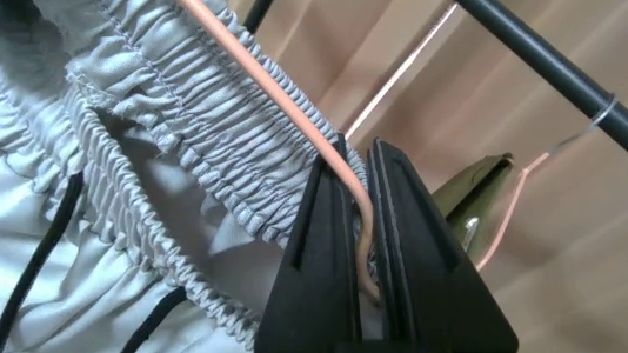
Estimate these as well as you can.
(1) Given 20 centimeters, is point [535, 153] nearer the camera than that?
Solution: No
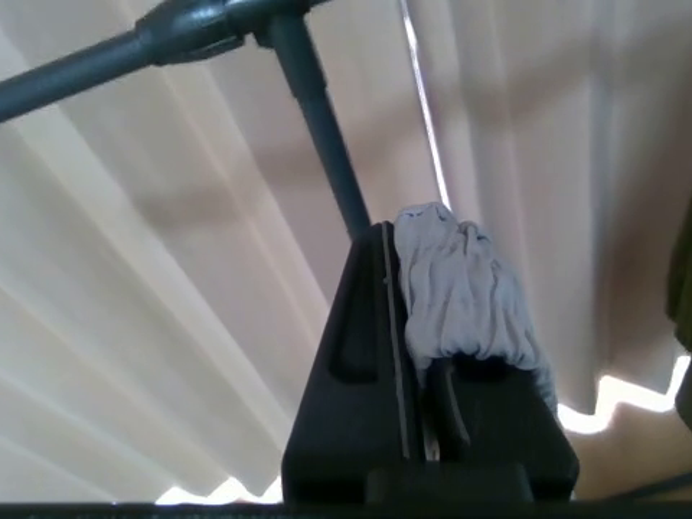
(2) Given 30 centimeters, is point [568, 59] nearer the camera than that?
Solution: No
